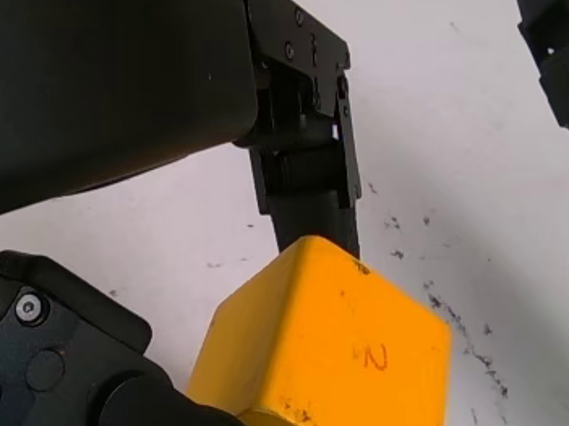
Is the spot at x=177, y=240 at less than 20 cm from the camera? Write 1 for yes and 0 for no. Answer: 0
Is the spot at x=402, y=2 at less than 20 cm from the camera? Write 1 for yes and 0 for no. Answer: 0
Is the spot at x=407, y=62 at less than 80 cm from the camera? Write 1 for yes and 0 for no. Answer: 1
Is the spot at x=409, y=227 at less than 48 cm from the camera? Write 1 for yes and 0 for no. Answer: 1
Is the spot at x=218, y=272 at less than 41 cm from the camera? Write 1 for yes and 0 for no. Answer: 1
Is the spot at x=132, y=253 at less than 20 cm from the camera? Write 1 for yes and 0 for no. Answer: 0
